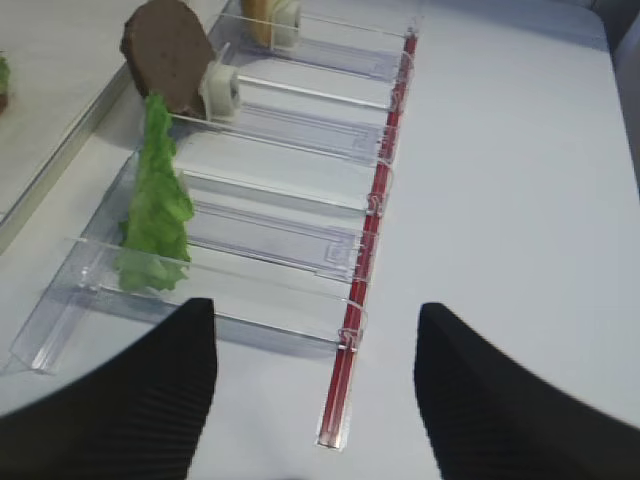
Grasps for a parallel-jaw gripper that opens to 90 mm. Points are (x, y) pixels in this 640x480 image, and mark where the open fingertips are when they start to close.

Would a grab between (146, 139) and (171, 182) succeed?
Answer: No

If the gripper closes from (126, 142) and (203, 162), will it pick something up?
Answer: Yes

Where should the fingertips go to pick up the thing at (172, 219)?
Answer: [[124, 170], [211, 196]]

